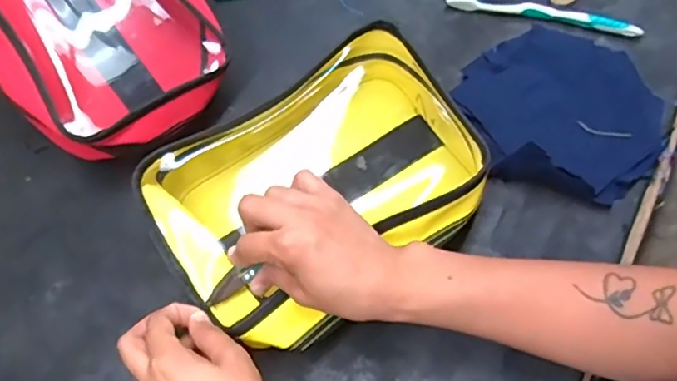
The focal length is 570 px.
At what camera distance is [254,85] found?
1.828ft

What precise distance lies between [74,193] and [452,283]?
352 mm

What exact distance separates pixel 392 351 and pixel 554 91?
10.70 inches

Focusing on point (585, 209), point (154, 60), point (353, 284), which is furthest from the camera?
point (154, 60)

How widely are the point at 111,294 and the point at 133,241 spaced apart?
48mm

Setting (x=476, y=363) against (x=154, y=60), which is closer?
(x=476, y=363)

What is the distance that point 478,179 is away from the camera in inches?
15.75

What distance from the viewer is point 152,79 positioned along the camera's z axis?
51.9 cm

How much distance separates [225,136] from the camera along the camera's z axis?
454mm

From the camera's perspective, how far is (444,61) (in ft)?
1.788

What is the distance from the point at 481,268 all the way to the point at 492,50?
0.258m

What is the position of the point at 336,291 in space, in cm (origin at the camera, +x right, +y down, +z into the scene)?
(-0.1, 6.3, 35.1)

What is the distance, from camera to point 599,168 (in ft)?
1.550

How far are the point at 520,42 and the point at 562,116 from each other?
89 millimetres

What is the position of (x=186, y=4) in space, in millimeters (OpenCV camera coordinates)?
(-135, -165, 504)

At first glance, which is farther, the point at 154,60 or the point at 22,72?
the point at 154,60

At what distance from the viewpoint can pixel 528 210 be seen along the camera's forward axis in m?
0.472

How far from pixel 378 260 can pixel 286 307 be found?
8.5 centimetres

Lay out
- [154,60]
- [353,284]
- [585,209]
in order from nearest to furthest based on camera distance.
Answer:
[353,284]
[585,209]
[154,60]

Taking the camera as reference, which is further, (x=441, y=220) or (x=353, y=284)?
(x=441, y=220)

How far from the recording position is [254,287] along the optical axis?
0.406m

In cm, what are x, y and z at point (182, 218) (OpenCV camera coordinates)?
(-11.4, 2.0, 41.6)

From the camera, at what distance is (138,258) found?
485 mm
